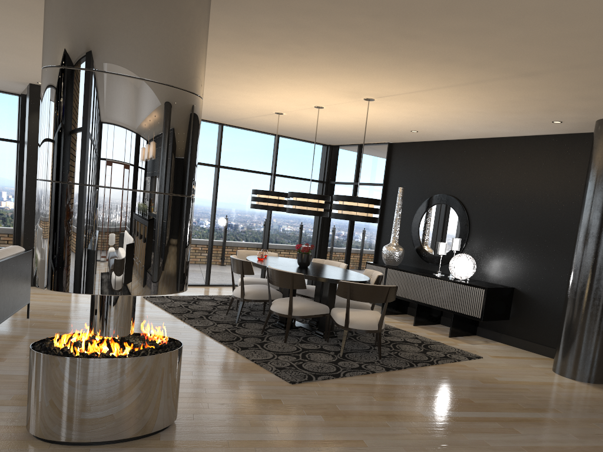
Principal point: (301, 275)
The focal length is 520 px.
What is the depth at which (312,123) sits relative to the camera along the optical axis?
7.59 meters

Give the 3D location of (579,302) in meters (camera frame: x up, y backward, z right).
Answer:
(-0.29, -5.48, 2.94)

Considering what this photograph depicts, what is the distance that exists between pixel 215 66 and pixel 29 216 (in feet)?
12.5

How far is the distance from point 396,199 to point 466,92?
3705mm

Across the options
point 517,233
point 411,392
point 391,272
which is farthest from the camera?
point 391,272

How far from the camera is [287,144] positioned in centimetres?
939

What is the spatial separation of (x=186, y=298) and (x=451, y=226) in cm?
401

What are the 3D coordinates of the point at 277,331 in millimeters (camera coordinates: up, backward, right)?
(-659, -6197, -284)

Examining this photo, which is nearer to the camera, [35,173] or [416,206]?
[35,173]

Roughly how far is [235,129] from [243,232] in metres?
1.76

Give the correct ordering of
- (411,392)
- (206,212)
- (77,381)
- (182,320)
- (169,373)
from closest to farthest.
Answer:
1. (77,381)
2. (169,373)
3. (411,392)
4. (182,320)
5. (206,212)

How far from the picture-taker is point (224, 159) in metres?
8.74

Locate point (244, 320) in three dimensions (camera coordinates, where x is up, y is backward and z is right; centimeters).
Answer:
(-56, -655, -72)

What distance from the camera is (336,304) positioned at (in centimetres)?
626

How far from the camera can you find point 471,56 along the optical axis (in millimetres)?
3851

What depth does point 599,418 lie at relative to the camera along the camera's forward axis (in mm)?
4412

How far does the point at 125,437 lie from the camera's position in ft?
10.1

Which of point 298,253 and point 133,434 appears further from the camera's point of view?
point 298,253

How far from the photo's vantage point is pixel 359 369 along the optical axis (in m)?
5.00

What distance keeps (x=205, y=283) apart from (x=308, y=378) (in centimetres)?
472

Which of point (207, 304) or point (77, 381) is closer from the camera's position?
point (77, 381)

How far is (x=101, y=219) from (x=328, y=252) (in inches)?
289

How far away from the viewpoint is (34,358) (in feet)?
9.64
